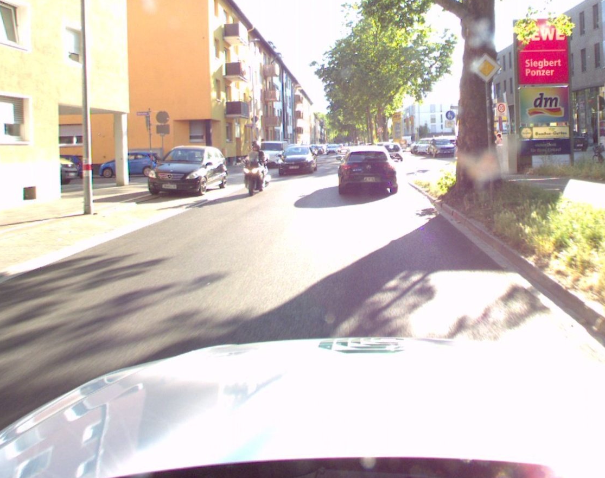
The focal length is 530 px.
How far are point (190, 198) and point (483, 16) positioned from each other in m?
10.3

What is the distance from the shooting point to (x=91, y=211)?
537 inches

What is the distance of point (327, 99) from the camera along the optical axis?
215 feet

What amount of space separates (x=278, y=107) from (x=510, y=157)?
50.2 m

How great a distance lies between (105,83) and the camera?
64.8 ft

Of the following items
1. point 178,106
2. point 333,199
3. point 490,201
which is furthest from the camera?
point 178,106

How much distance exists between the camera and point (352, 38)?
48330mm

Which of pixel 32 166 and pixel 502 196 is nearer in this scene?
pixel 502 196

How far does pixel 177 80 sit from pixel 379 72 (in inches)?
961

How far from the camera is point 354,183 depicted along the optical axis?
1460 cm

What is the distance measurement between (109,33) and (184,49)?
14442 mm

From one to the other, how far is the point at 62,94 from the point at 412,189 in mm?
11616

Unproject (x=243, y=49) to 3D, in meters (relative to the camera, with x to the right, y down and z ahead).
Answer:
(-5.00, -16.37, 44.52)

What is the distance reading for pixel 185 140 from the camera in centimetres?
3529

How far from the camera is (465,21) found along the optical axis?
36.7ft

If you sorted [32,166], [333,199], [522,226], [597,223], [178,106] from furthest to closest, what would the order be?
[178,106]
[32,166]
[333,199]
[522,226]
[597,223]

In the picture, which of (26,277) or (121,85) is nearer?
(26,277)

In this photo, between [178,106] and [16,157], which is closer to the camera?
[16,157]

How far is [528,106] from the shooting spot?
1945 centimetres

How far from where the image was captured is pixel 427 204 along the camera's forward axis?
12.7 meters

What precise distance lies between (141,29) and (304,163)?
627 inches

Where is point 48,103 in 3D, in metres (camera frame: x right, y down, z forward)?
(-7.66, -4.14, 16.39)

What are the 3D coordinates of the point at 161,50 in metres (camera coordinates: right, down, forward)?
(-9.10, -12.19, 33.80)
